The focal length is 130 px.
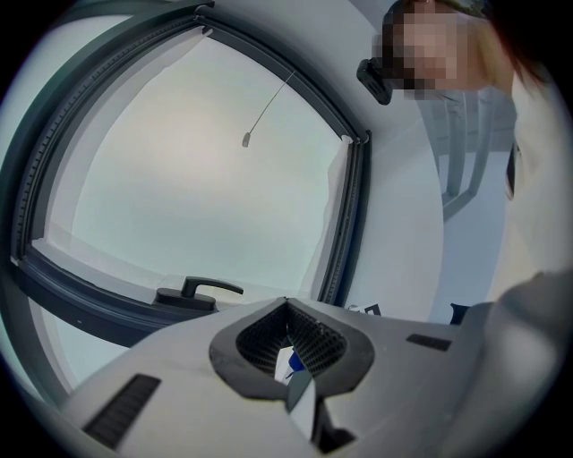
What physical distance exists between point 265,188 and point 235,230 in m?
0.129

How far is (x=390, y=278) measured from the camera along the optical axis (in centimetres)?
31.9

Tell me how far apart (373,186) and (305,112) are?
37.8 centimetres

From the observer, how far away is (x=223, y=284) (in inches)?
9.98

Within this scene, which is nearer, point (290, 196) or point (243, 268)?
point (243, 268)

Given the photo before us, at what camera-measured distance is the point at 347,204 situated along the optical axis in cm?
45.8

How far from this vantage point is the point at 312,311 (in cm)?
8.1

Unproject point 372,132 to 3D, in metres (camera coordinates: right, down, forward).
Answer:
(0.429, -0.471, 0.507)

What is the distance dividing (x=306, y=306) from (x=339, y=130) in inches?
25.61

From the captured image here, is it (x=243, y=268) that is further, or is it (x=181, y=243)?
(x=243, y=268)

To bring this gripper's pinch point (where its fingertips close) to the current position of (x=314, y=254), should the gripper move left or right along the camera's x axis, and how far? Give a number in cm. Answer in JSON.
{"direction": "right", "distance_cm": 9.1}

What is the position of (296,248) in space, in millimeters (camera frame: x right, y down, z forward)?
(35, 57, 396)

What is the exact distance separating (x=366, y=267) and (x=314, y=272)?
17.2 cm

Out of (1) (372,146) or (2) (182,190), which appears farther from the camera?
(1) (372,146)

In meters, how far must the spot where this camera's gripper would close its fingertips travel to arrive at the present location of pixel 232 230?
0.226

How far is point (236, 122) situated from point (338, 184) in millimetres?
402

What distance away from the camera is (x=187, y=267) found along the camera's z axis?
0.781 ft

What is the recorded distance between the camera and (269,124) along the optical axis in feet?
1.071

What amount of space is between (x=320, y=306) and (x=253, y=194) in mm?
285

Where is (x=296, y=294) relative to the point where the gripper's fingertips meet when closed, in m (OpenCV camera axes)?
(0.030, 0.158, 0.298)

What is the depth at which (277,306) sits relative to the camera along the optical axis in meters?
0.092

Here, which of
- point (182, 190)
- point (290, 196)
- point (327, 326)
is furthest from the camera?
point (290, 196)

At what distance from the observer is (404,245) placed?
318mm

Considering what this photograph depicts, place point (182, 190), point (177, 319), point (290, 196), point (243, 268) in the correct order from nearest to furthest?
point (177, 319) → point (182, 190) → point (243, 268) → point (290, 196)

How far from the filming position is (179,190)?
22.5cm

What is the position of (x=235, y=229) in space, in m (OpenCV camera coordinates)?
(-0.112, 0.001, 0.294)

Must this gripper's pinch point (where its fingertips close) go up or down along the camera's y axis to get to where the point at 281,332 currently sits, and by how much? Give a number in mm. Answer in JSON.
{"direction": "down", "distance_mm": 29}
